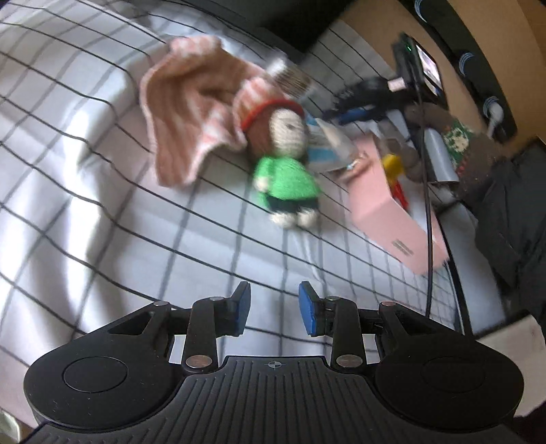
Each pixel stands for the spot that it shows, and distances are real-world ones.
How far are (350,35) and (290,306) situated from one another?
45.6 centimetres

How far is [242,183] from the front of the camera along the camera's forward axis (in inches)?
9.55

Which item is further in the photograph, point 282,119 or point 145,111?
point 282,119

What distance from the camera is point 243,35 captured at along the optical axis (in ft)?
1.020

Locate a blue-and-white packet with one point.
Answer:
(324, 143)

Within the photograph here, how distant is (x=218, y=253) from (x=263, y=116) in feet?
0.449

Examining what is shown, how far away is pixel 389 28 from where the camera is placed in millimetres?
332

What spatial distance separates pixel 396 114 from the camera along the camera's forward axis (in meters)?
0.289

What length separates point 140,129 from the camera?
182 mm

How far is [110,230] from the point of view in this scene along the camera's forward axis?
0.466 feet

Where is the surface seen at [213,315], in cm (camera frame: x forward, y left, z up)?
(8.7, 2.2, -3.2)

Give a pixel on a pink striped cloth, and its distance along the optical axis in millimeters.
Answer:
[191,102], 222 millimeters

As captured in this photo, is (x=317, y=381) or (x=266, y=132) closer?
(x=317, y=381)

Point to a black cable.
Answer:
(428, 205)

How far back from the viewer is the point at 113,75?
156 millimetres

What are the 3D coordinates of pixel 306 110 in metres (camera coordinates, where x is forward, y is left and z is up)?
(0.384, -0.052, 0.188)

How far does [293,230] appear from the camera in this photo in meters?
0.255

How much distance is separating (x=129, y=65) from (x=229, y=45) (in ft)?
0.629

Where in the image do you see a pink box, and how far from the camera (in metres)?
[386, 205], 0.310 metres

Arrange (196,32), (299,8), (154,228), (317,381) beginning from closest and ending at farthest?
(317,381) → (154,228) → (299,8) → (196,32)

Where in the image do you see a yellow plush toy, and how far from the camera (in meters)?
[392,164], 0.360 meters

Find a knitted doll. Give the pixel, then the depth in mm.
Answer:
(287,161), 230 mm

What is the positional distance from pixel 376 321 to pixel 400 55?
1.025ft
